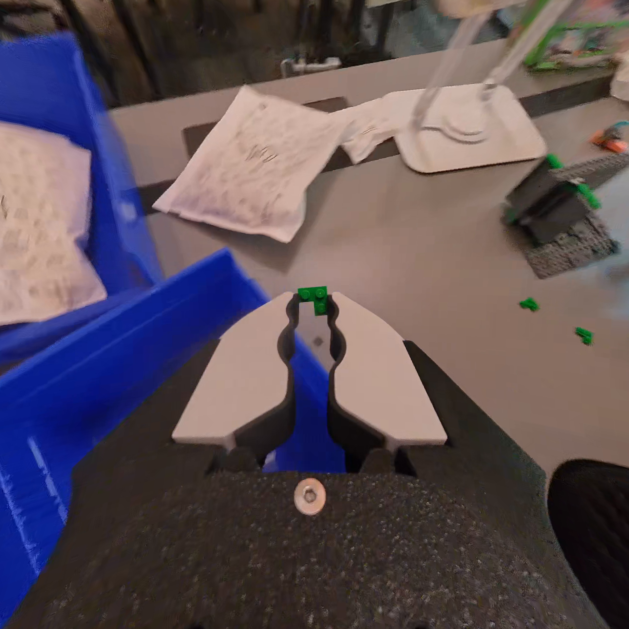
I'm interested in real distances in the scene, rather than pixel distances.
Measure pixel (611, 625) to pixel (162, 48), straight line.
2.424 m

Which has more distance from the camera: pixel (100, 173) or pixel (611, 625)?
pixel (100, 173)

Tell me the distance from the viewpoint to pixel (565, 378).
0.293 m

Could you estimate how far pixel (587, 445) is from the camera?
0.271 m

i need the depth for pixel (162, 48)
1.489 m

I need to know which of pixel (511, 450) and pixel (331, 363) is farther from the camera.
pixel (331, 363)

